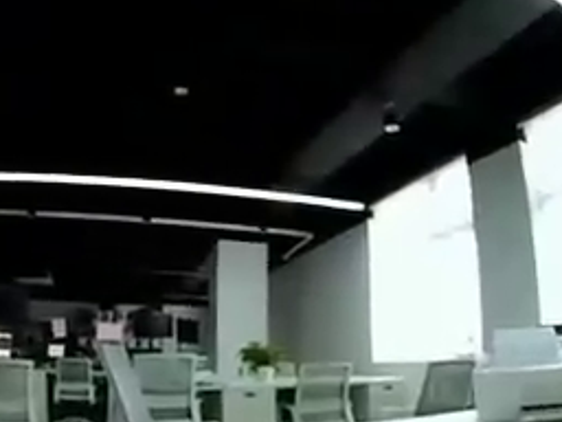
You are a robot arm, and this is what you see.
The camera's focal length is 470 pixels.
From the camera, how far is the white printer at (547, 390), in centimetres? 105.2 centimetres
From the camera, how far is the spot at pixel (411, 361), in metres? 4.234 metres
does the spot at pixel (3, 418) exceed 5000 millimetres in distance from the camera No
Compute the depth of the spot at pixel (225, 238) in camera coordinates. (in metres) 6.266 metres
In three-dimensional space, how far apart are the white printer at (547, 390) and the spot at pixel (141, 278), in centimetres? 582.9 centimetres
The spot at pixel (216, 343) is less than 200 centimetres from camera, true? No
